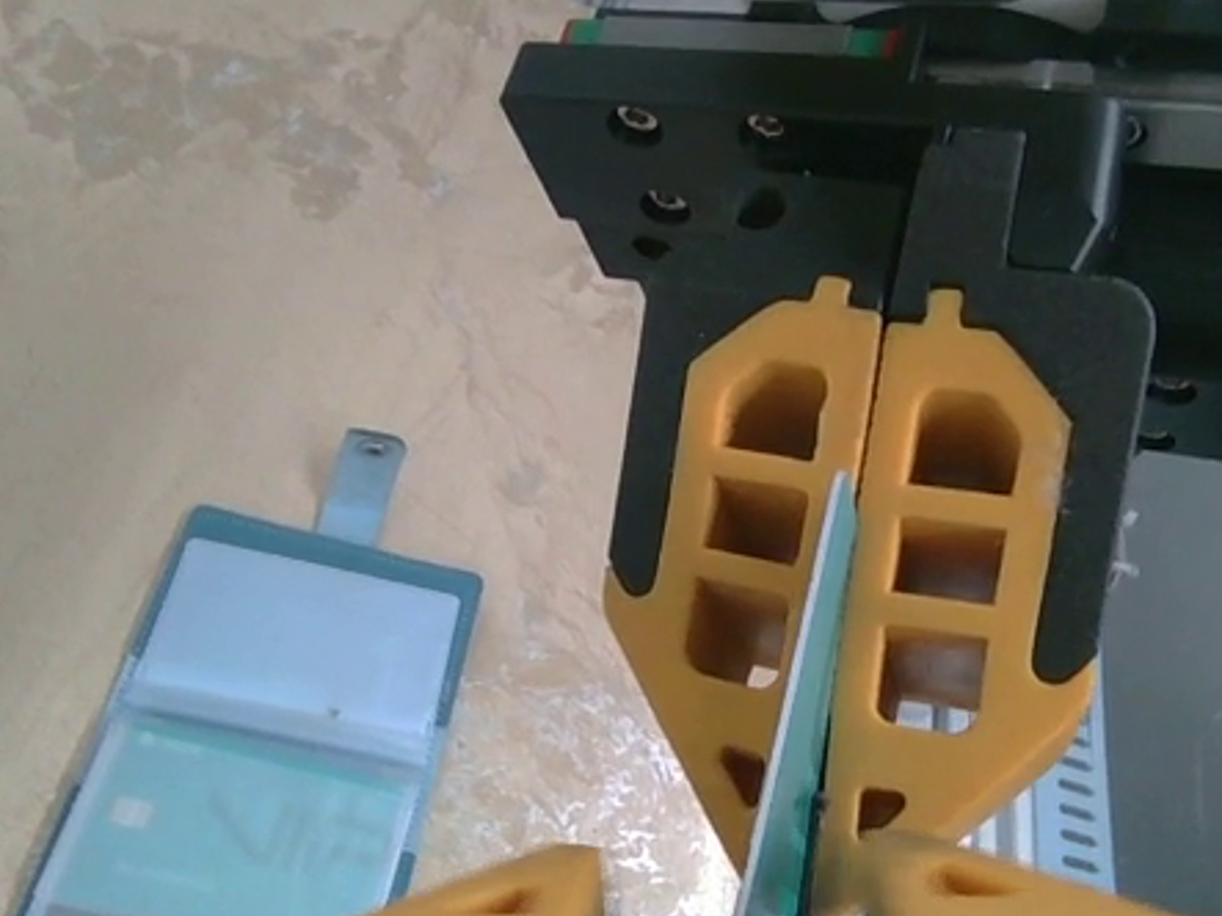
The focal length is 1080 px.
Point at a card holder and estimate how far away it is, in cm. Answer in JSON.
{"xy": [244, 809], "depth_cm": 33.1}
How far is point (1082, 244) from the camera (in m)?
0.108
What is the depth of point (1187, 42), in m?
0.114
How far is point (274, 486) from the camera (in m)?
0.397
